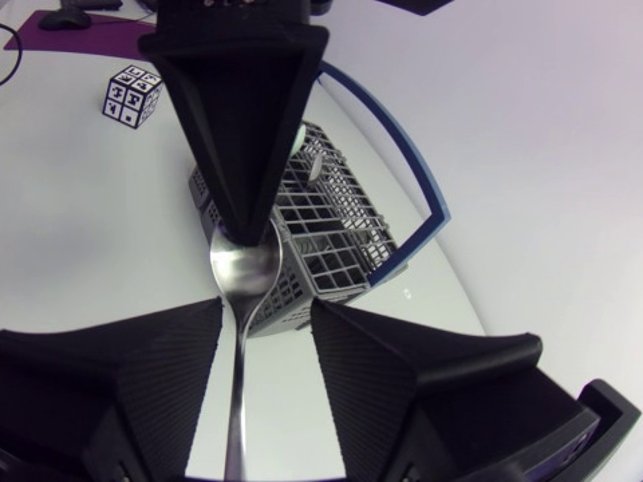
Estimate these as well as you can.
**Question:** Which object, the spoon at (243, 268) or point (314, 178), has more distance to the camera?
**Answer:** point (314, 178)

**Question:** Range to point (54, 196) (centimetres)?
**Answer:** approx. 22.1 centimetres

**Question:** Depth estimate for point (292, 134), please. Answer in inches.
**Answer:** approx. 4.0 inches

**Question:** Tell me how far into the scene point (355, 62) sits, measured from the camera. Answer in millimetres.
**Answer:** approx. 823 millimetres

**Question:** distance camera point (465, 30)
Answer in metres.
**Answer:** approx. 0.583 metres

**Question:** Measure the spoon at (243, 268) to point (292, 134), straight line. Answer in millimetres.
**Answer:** approx. 67 millimetres

